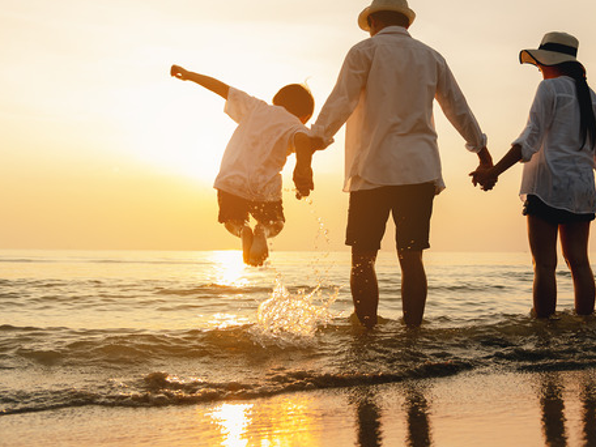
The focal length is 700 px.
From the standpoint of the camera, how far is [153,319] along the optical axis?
753 cm

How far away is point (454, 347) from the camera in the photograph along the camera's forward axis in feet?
15.3

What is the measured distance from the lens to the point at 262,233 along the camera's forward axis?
597cm

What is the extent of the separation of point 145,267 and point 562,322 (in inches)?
725

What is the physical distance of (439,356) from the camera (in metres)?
4.26

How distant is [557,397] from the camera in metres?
2.93

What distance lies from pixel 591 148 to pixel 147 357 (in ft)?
12.6

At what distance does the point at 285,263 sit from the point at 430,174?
23586 millimetres

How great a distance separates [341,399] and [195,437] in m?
0.84

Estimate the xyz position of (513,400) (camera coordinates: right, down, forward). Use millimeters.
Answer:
(913, 753, 2935)

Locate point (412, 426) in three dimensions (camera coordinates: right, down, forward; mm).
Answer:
(411, 729, 2515)

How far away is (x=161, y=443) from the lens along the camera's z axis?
2460 mm

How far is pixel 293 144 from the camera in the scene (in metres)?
5.46

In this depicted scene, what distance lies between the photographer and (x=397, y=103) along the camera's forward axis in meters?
5.07

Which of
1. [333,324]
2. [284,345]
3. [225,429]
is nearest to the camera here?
[225,429]

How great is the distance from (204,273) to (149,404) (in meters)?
14.4

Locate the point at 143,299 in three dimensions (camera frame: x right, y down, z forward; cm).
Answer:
(-201, 100, 949)

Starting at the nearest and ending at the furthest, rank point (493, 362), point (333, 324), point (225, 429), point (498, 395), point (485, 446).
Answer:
point (485, 446) < point (225, 429) < point (498, 395) < point (493, 362) < point (333, 324)

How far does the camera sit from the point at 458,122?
542cm

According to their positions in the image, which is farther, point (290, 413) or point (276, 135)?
point (276, 135)

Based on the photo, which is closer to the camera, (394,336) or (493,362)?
(493,362)

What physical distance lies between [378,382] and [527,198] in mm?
2623
